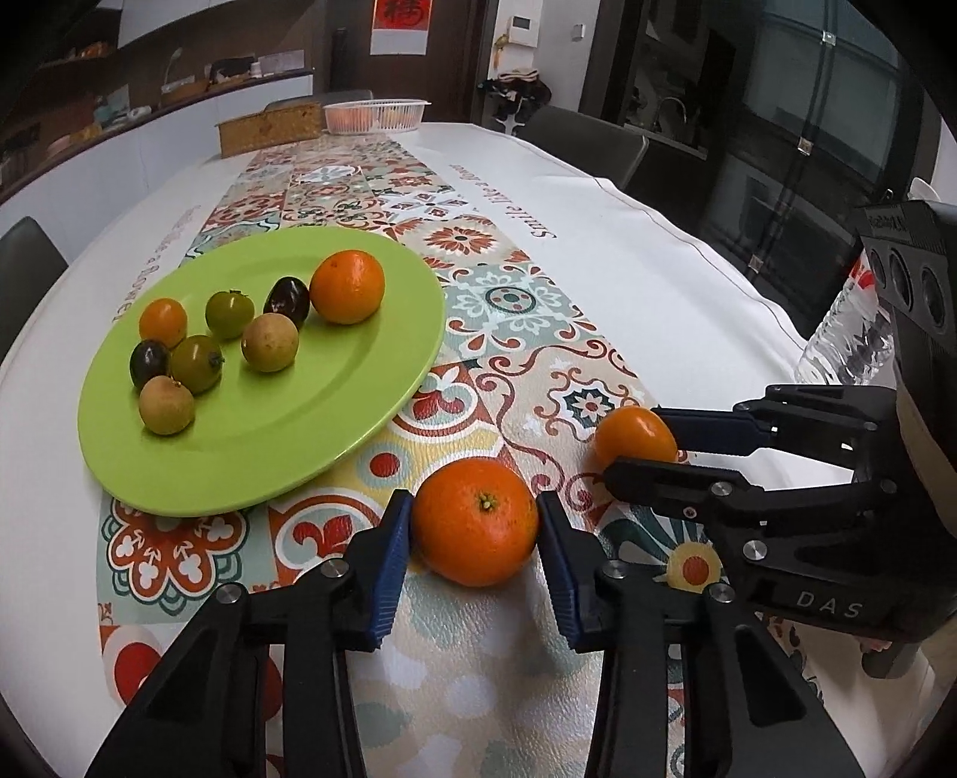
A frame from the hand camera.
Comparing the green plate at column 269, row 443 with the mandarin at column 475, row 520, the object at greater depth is the green plate.
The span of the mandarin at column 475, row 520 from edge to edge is 38 millimetres.
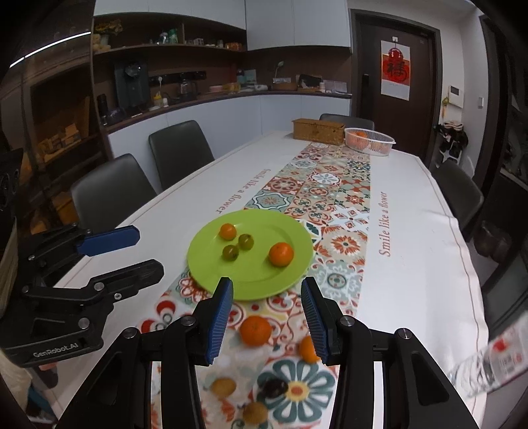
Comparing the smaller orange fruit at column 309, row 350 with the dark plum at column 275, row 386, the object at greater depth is the smaller orange fruit.
